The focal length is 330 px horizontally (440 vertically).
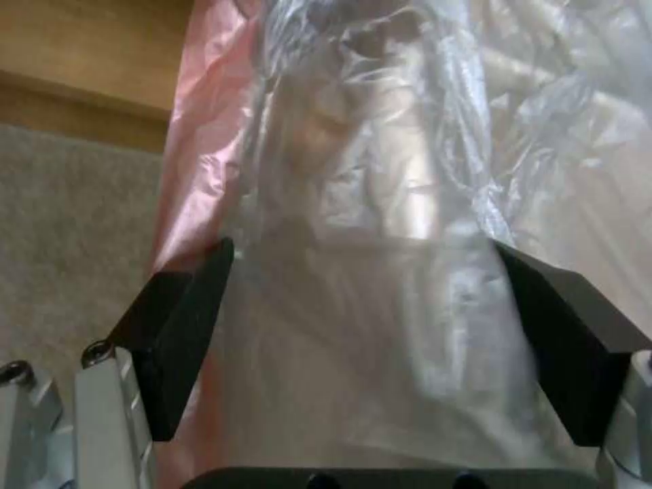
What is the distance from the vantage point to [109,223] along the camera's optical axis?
0.355 meters

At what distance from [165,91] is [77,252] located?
0.156 m

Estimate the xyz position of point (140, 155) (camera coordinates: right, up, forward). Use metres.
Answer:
(-0.219, 0.079, 0.391)

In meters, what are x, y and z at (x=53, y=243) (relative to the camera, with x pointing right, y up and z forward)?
(-0.275, 0.002, 0.333)

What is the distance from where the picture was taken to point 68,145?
36.9cm

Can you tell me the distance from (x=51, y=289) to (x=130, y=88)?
0.172m

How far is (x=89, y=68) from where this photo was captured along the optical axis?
0.348 metres

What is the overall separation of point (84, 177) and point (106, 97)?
73 mm

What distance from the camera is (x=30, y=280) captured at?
31.8 centimetres

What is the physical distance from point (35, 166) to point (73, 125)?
0.159 feet

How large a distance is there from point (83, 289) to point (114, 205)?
0.074 m

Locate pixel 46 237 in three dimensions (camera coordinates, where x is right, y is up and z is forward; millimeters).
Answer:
(-282, 6, 332)

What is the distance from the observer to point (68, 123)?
35.9 centimetres

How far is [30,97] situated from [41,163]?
50 millimetres

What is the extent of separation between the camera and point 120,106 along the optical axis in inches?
13.87

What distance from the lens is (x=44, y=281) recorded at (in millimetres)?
322

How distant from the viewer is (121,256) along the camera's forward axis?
0.350 metres

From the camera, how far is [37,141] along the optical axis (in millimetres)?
357
